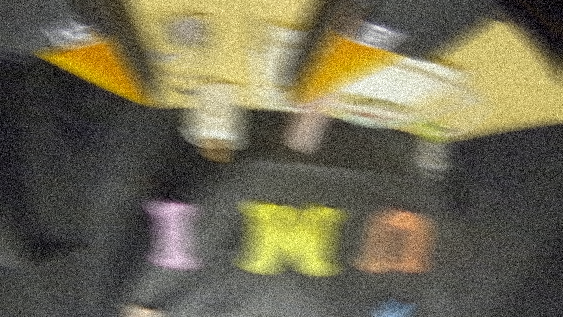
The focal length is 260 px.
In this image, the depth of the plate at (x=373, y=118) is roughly 79.0 centimetres.
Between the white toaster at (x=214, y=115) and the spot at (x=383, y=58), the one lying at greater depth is the white toaster at (x=214, y=115).
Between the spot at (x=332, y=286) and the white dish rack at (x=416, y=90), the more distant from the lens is the spot at (x=332, y=286).
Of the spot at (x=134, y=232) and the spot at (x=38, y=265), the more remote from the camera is the spot at (x=134, y=232).
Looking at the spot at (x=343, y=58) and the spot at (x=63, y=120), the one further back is the spot at (x=63, y=120).
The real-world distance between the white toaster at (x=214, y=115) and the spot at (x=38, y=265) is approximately 82.4 centimetres.
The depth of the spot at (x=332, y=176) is 95.8 centimetres.
